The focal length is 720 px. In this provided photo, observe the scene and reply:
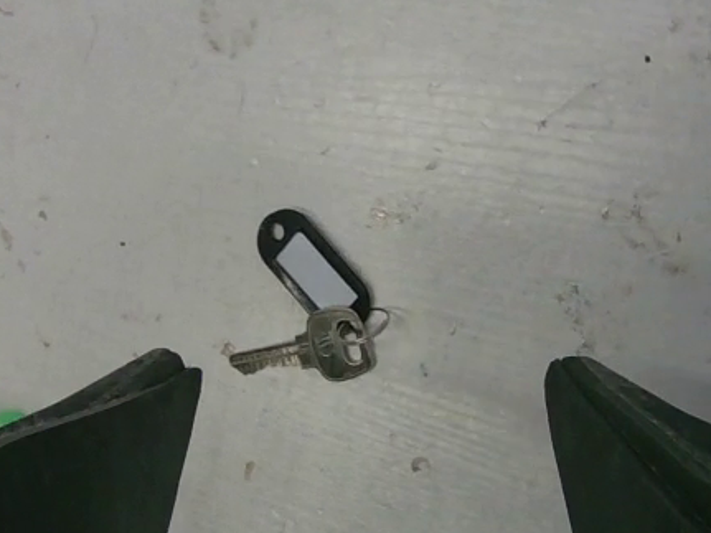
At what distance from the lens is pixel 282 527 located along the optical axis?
25.0cm

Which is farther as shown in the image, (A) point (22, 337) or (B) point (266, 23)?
(A) point (22, 337)

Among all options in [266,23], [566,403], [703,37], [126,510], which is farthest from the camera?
[266,23]

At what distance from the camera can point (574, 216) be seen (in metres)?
0.21

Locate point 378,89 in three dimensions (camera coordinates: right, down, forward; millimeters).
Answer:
(8, -57, 231)

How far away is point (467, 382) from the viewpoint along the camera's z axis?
0.23m

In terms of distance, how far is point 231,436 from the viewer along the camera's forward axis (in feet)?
0.84

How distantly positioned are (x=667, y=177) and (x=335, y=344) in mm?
114

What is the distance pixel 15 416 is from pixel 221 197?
0.13 metres

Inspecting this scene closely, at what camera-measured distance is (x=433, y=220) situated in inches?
8.91

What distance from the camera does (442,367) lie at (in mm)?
227

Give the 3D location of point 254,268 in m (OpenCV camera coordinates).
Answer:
(-0.034, 0.001, 0.249)

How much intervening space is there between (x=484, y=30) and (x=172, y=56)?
11.1 centimetres

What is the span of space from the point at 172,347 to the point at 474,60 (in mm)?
145

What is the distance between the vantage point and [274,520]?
251mm

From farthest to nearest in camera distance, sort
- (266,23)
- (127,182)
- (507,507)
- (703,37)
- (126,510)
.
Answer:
1. (127,182)
2. (266,23)
3. (507,507)
4. (703,37)
5. (126,510)

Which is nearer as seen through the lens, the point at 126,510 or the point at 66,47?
the point at 126,510

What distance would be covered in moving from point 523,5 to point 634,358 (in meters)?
0.11

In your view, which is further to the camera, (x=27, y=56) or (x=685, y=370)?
(x=27, y=56)

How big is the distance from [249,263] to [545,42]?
12.0 cm

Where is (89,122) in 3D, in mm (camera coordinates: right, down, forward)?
(-99, -54, 271)

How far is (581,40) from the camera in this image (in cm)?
20.8

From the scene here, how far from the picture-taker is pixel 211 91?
252 millimetres
